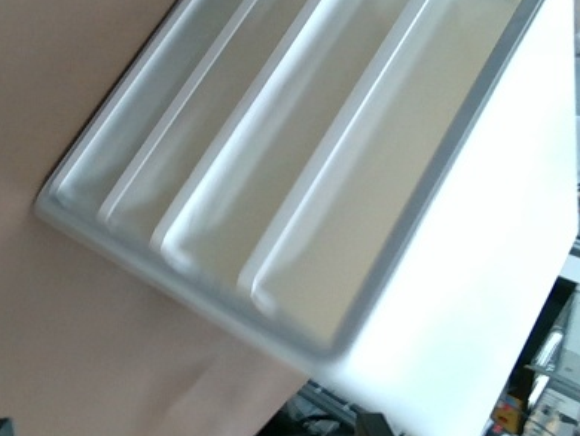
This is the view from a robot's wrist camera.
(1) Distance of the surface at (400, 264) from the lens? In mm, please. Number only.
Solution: 297
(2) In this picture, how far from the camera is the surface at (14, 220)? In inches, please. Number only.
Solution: 17
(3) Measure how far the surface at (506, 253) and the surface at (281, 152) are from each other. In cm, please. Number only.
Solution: 18
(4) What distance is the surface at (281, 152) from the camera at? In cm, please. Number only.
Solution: 38
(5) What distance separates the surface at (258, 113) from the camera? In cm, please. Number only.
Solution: 38
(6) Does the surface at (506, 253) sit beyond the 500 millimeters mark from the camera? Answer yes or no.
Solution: No
